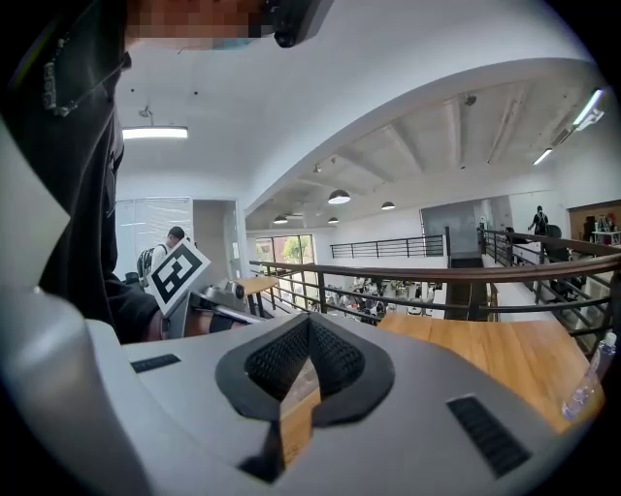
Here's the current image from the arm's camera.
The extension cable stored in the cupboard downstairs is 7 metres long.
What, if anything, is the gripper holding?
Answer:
The gripper doesn't appear to be holding anything.
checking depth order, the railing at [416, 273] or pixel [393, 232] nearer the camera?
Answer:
the railing at [416, 273]
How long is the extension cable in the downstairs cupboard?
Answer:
7 metres
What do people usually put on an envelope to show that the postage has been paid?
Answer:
A postage stamp
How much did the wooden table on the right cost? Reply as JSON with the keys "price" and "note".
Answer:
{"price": null, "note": "The photo can't show what the table cost."}
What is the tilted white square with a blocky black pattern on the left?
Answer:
A printed visual marker tag
